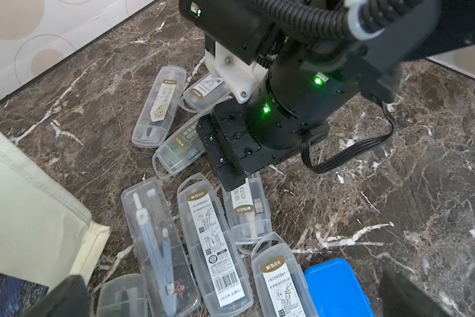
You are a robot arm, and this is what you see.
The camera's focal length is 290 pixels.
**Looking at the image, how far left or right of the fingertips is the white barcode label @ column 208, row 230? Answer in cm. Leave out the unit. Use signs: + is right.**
-2.5

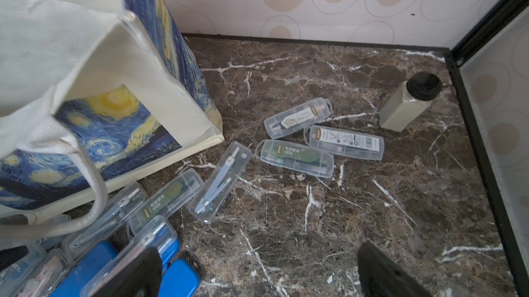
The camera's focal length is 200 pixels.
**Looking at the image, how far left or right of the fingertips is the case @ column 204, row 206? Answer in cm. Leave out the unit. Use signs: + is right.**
-9.1

